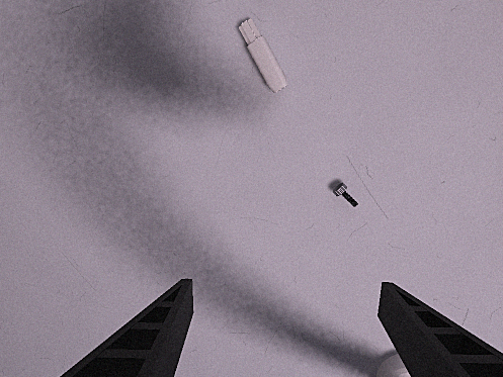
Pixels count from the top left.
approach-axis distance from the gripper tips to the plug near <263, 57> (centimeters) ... 15.7
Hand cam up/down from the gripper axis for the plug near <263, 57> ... up
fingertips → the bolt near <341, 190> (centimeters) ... 16.7
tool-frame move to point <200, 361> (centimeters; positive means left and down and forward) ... 8.5, 25.7, 24.1
